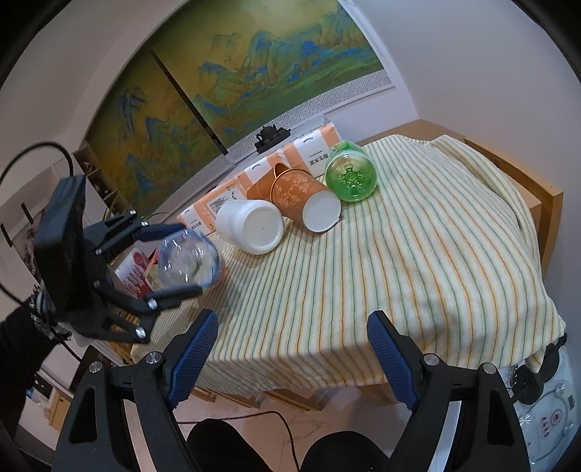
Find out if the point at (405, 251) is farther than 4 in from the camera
yes
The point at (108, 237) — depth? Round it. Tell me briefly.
The camera is 7 in from the point at (108, 237).
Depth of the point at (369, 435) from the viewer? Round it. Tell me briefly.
I'd say 22 in.
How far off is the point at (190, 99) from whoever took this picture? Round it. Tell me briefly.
58 in or so.
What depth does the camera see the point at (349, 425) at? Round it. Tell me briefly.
25 in or so.
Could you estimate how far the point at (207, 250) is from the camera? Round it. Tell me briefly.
The depth is 8 in.
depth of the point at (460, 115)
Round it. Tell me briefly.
Maybe 30 in.
